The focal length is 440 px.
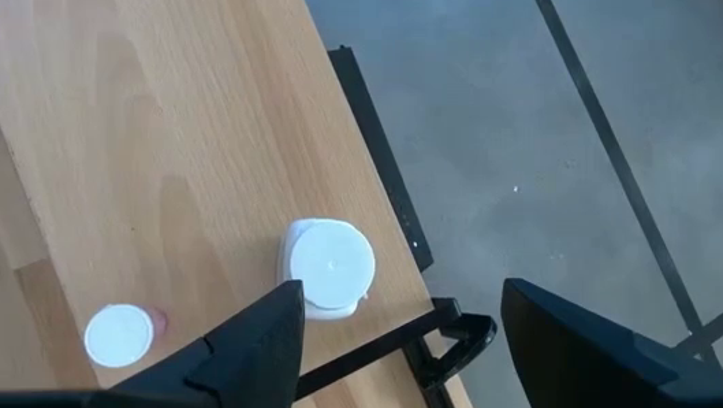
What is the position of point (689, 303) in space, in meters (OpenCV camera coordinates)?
(1.281, 0.386, 1.678)

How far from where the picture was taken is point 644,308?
1.609 meters

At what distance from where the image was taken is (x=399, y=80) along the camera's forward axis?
1482mm

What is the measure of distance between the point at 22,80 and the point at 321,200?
0.599 ft

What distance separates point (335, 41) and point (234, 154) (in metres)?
1.255

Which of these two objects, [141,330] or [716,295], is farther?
[716,295]

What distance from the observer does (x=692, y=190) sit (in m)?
1.786

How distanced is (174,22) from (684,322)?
6.602ft

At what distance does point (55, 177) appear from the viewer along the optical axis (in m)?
0.248

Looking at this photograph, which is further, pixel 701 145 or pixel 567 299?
pixel 701 145

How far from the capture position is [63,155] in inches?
9.91

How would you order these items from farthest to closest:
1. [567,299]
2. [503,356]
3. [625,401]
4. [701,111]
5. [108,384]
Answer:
[701,111] > [567,299] > [503,356] > [108,384] > [625,401]

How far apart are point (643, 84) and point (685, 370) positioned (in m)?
2.139

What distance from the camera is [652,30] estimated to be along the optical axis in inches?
74.17

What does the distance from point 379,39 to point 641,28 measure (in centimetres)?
120.3

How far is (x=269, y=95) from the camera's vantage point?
0.293 m

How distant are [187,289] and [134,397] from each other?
9.10 inches

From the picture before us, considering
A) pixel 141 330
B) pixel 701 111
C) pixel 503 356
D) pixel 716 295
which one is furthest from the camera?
pixel 701 111

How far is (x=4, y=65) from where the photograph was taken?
253 mm

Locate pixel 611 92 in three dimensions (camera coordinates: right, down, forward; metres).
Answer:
(0.994, -0.442, 1.751)

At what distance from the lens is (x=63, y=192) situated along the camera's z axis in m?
0.248

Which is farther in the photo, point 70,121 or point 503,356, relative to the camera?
point 503,356

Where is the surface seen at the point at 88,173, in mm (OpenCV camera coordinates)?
(-155, -17, 254)
